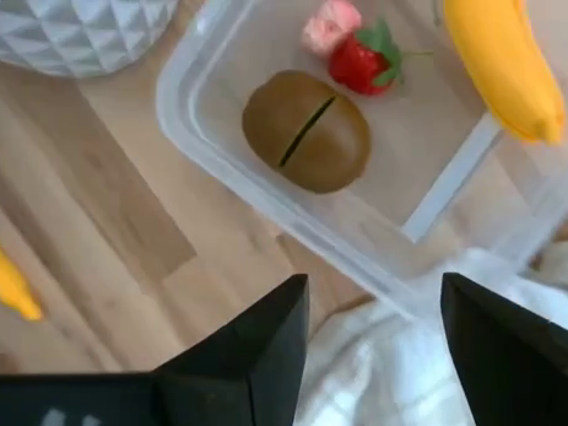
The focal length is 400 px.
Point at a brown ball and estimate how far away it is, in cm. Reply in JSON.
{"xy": [306, 129], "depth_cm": 18.6}
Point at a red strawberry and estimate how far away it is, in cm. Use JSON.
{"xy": [366, 59], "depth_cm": 19.4}
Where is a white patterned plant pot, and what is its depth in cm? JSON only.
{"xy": [80, 38], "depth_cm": 18.3}
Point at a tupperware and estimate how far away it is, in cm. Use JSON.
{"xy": [461, 189], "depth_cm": 23.0}
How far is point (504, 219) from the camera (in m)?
0.231
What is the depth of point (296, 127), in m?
0.184
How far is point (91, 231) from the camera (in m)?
0.244
